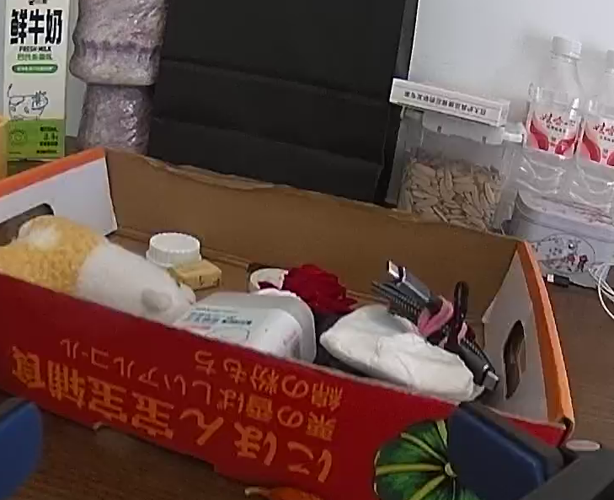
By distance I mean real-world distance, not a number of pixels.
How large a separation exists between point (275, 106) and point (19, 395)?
420mm

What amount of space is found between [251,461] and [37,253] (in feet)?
0.54

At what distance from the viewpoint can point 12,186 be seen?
364 mm

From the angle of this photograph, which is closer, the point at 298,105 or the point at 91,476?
the point at 91,476

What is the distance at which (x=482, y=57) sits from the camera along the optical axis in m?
0.66

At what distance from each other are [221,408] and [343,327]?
0.258 ft

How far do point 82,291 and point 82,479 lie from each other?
112mm

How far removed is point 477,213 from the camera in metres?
0.59

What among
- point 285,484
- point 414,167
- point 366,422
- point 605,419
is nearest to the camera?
point 366,422

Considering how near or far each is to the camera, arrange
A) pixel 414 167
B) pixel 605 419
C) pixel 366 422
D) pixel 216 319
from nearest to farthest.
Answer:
pixel 366 422 < pixel 216 319 < pixel 605 419 < pixel 414 167

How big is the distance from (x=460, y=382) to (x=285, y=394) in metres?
0.09

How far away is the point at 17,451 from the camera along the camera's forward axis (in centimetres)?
10.6

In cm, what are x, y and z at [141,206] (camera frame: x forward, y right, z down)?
(48.1, -13.0, -3.4)

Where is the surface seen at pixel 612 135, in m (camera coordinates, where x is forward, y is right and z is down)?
(0.594, 0.322, -0.119)

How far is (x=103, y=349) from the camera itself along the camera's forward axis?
0.25 meters

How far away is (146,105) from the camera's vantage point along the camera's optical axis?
0.69 meters

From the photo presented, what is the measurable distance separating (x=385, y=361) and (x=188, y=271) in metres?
0.20

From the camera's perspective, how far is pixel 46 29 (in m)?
0.61

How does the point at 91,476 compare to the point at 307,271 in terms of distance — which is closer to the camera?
the point at 91,476

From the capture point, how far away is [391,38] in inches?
22.24

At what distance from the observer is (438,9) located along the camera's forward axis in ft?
2.14

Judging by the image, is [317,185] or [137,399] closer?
[137,399]

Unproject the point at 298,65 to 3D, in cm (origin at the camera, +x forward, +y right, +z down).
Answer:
(60.2, -0.6, -18.2)
